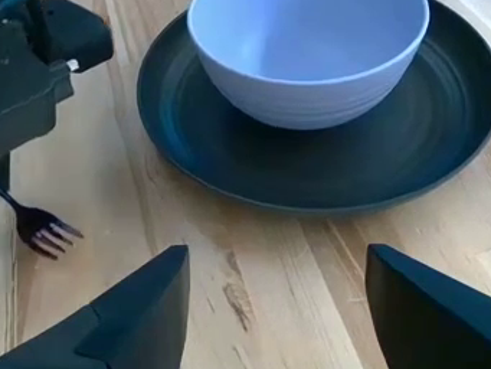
Prompt: Compute the lateral displacement of the plate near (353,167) from the center of the fingertips.
Response: The off-center distance of the plate from the gripper centerline is 0.065 m to the right.

Prompt: Report fingertip-to-bowl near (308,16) range.
Response: The separation between the fingertips and the bowl measures 0.298 m.

Prompt: Ignoring left-right and up-down, how far ahead of the fingers along the gripper's pointing direction is the plate?
Response: The forward offset of the plate from the gripper's fingertips along the gripper's pointing direction is 0.203 m.

